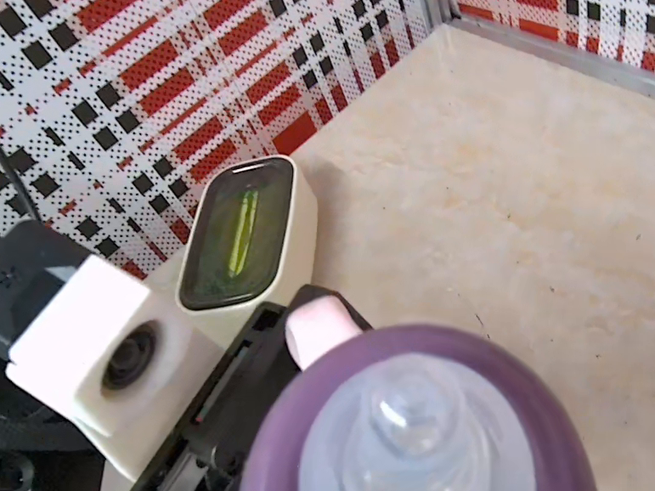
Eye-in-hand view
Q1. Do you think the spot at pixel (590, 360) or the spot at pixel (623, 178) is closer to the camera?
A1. the spot at pixel (590, 360)

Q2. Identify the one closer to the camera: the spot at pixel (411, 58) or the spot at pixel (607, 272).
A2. the spot at pixel (607, 272)

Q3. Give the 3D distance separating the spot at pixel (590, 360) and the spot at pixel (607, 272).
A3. approximately 0.090m

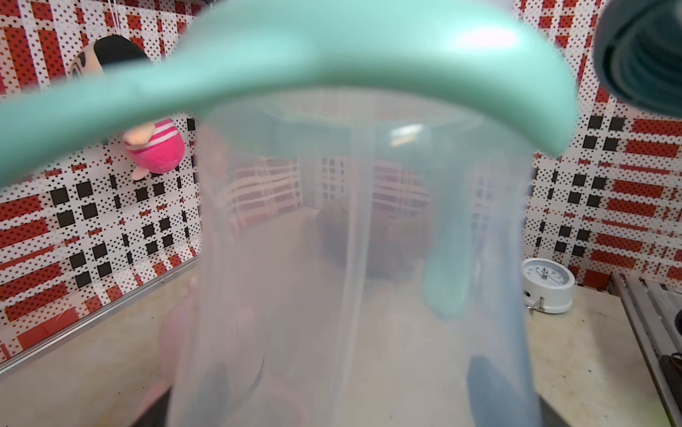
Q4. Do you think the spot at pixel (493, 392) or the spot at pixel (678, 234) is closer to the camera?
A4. the spot at pixel (493, 392)

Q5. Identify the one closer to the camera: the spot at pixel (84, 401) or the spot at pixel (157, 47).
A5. the spot at pixel (84, 401)

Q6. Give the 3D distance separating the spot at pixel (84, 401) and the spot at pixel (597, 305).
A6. approximately 0.726m

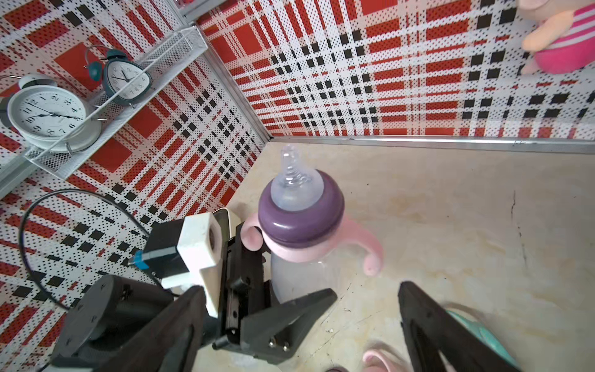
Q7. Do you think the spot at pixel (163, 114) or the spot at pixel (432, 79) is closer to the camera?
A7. the spot at pixel (432, 79)

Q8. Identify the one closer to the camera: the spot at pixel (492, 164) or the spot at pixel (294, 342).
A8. the spot at pixel (294, 342)

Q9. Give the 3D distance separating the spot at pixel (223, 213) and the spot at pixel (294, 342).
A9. approximately 0.492m

